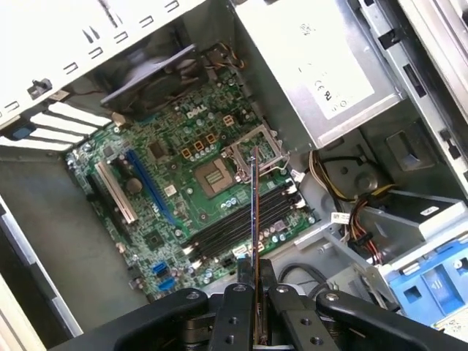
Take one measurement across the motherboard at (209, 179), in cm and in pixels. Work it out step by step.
Real size ≈ 24.9 cm
Opposite edges: (109, 232), (280, 143)
Apparent size = √((280 − 109)² + (232 − 143)²) = 193 px
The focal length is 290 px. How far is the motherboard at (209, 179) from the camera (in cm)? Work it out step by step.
Distance = focal length × real size ÷ apparent size = 290 × 24.9 ÷ 193 = 37.4 cm
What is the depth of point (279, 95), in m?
0.244
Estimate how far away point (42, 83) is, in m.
0.213
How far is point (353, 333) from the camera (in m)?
0.095
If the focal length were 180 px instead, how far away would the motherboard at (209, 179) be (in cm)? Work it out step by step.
Distance = focal length × real size ÷ apparent size = 180 × 24.9 ÷ 193 = 23.2 cm
